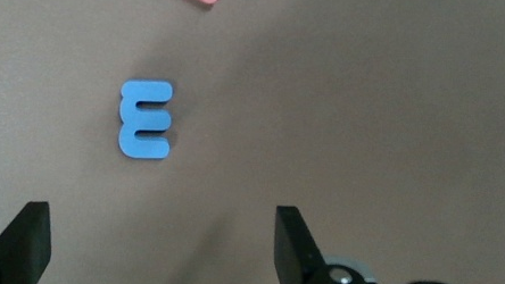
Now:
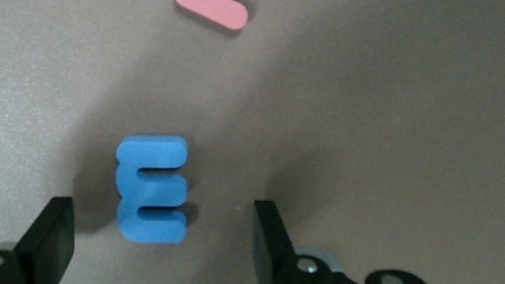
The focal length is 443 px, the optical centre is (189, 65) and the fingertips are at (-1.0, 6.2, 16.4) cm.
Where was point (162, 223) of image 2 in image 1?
[152, 142]
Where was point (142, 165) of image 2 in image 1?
[139, 99]
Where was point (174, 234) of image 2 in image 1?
[161, 151]
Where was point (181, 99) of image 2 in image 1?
[168, 53]
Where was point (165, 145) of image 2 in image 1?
[156, 86]
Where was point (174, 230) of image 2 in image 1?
[161, 148]
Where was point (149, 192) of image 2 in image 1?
[144, 119]
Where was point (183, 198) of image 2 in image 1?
[169, 124]
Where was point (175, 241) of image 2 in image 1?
[162, 157]
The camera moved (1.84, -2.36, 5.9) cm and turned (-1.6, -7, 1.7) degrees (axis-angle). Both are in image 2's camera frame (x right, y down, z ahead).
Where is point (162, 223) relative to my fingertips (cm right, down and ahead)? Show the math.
Same point in image 1: (152, 142)
Lens distortion: small
Without the rotation = (152, 142) rotated by (1.6, 7, -1.7) degrees = (208, 129)
Parallax in y = 129 − 223 = -94 px
Pixels from centre = 129 − 65 = 64 px
Depth = (focal length × move down − pixels from centre × move ahead) ÷ parallax = (443 × (-2.36) − 64 × 5.9) ÷ (-94) = (-1045.48 − 377.6) ÷ (-94) = -1423.08 ÷ (-94) = 15.1 cm
Right of the camera = (x − centre x) × depth ÷ focal length = (162 − 189) × 15.1 ÷ 443 = -0.9 cm
Down from the camera = (y − centre y) × depth ÷ focal length = (223 − 65) × 15.1 ÷ 443 = 5.4 cm
From the fingertips = (right, down, depth) − fingertips = (-0.9, 5.4, 15.1) − (-1.0, 6.2, 16.4) = (0.1, -0.8, -1.3) cm
Between the fingers? yes
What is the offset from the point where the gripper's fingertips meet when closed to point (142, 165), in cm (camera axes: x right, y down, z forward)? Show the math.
Same point in image 1: (139, 99)
Lens distortion: small
Without the rotation = (139, 99) rotated by (1.6, 7, -1.7) degrees = (194, 87)
Parallax in y = 87 − 165 = -78 px
Pixels from centre = 87 − 65 = 22 px
Depth = (focal length × move down − pixels from centre × move ahead) ÷ parallax = (443 × (-2.36) − 22 × 5.9) ÷ (-78) = (-1045.48 − 129.8) ÷ (-78) = -1175.28 ÷ (-78) = 15.1 cm
Right of the camera = (x − centre x) × depth ÷ focal length = (142 − 189) × 15.1 ÷ 443 = -1.6 cm
Down from the camera = (y − centre y) × depth ÷ focal length = (165 − 65) × 15.1 ÷ 443 = 3.4 cm
From the fingertips = (right, down, depth) − fingertips = (-1.6, 3.4, 15.1) − (-1.0, 6.2, 16.4) = (-0.6, -2.8, -1.3) cm
Between the fingers? no
